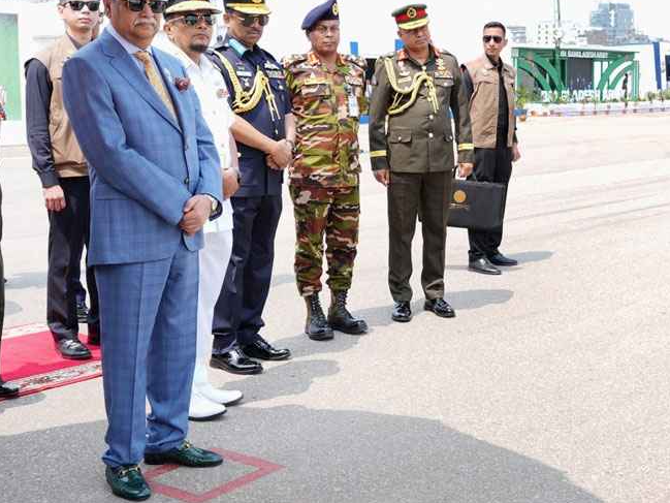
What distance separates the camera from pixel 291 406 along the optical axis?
5248 mm

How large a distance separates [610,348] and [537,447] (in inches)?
73.3

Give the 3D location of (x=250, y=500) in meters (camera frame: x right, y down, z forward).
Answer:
(-0.33, 0.97, 4.04)

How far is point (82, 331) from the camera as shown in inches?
281

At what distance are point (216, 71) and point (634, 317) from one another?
136 inches

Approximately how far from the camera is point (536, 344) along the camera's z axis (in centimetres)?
632

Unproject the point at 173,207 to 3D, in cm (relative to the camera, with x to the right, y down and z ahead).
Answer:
(-63, -17, 406)

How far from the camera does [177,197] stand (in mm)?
4077

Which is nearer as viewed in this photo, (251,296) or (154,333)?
(154,333)

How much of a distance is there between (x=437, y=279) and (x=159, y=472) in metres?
3.31

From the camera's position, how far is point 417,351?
6269 millimetres

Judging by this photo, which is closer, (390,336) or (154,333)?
(154,333)

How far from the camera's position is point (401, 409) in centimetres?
510

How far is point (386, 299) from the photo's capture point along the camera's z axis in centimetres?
787

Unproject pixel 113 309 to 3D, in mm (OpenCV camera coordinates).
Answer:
(-870, 228, 4101)

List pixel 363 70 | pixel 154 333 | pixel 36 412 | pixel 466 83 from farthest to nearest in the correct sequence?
pixel 466 83 → pixel 363 70 → pixel 36 412 → pixel 154 333

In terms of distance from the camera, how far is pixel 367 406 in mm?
5184

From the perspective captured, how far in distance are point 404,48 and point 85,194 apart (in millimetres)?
2469

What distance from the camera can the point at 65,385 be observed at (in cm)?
575

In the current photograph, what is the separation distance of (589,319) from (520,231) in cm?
424

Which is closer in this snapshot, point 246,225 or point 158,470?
point 158,470

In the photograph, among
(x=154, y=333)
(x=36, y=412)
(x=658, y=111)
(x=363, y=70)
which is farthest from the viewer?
(x=658, y=111)

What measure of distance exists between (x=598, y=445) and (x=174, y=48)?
2.68 m
